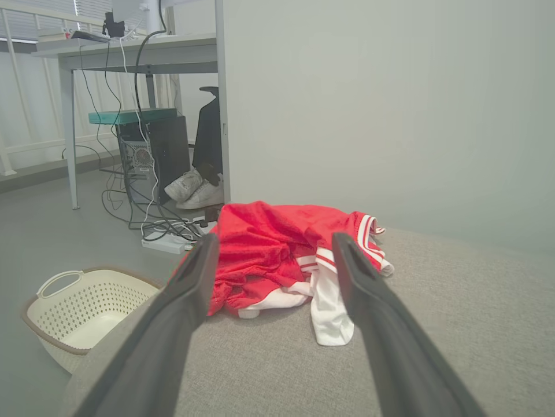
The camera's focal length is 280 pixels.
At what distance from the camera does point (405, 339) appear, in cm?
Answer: Point (405, 339) sits about 6.0 cm away.
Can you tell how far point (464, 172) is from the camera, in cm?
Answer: Approximately 68.0 cm.
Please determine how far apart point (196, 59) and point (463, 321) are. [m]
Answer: I'd say 1.032 m.
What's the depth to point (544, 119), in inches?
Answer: I'd estimate 23.0 in.
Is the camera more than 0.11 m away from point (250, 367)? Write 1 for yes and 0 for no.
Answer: 1
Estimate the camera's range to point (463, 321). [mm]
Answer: About 280 mm.
